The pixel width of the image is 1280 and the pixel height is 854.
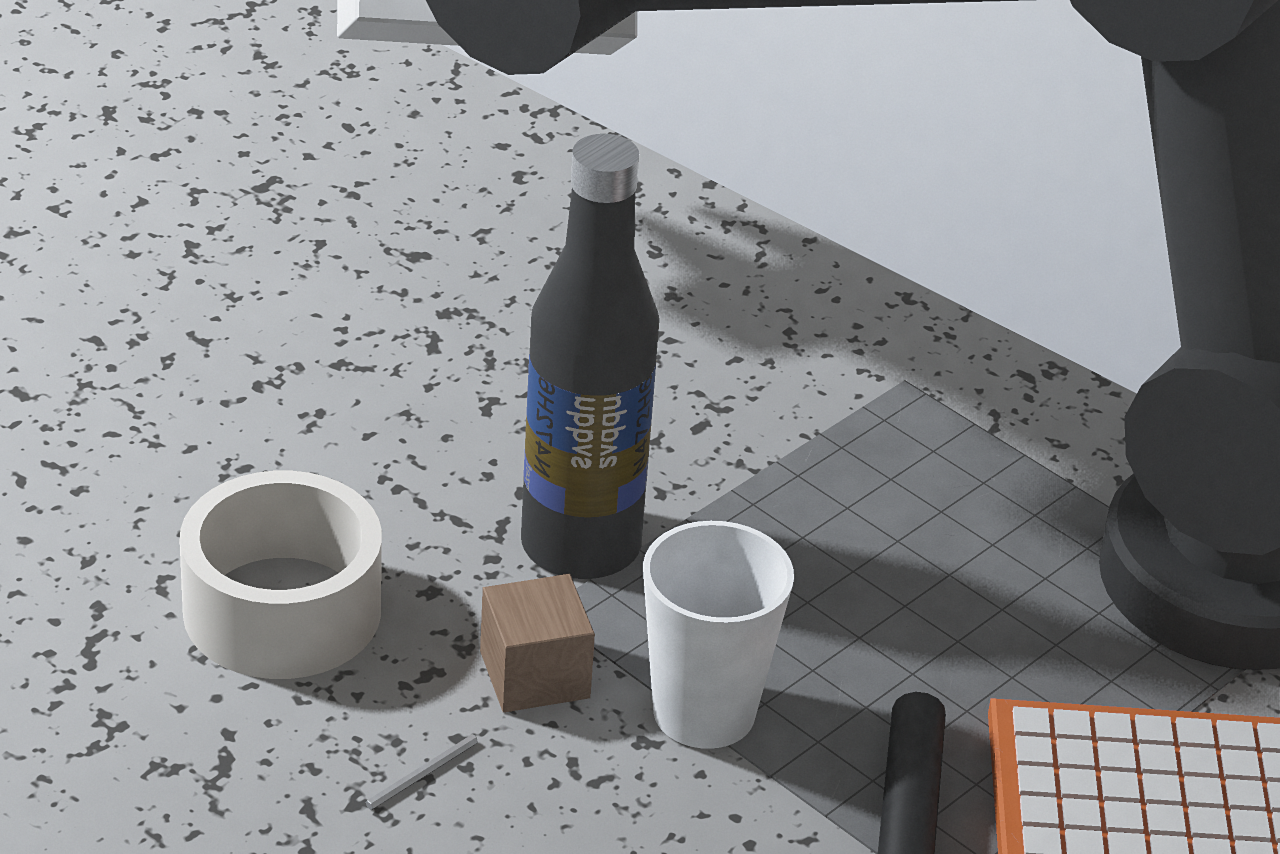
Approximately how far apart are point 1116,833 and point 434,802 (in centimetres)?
30.5

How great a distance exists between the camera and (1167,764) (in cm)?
143.7

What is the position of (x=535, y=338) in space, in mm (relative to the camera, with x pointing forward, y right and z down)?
(1465, -49, -41)

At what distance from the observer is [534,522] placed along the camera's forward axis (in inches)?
60.17

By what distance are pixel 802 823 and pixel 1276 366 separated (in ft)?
0.98

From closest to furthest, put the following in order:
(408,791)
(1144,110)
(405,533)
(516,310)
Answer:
(408,791) < (405,533) < (516,310) < (1144,110)

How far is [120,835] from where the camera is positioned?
4.560 ft

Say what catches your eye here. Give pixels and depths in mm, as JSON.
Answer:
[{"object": "cube", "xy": [536, 642], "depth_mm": 1440}]

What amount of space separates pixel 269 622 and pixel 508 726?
0.394 feet

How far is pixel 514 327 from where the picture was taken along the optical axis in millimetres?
1690

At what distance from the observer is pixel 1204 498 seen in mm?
1471

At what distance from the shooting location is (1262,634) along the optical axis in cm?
149.4

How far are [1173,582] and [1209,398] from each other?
11.1 cm

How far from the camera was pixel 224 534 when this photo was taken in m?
1.51

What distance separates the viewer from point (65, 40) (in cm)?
188.1

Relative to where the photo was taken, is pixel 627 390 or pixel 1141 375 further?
pixel 1141 375

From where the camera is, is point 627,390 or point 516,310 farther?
point 516,310

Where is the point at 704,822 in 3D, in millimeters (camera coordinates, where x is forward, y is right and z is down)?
(1417, 29, 178)
